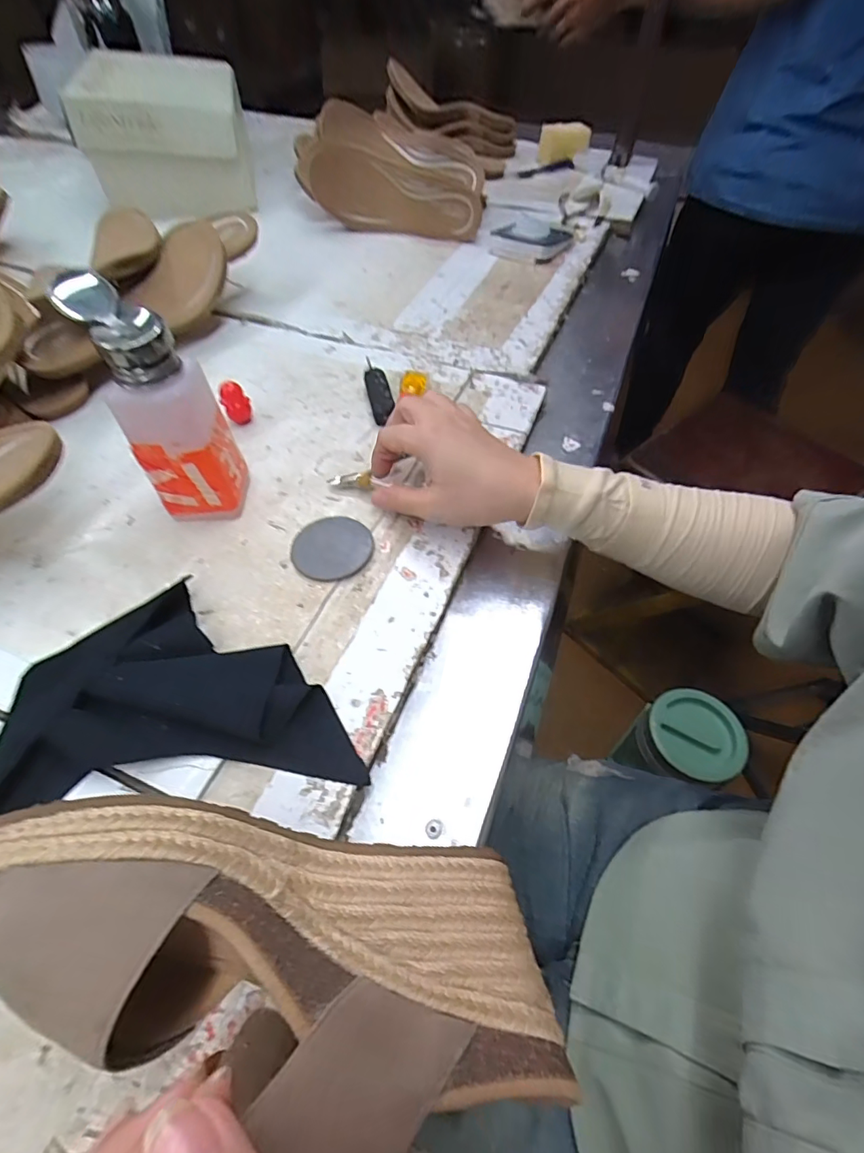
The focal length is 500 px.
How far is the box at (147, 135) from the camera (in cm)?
74.4
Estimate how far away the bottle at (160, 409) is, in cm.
33.8
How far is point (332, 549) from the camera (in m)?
0.362
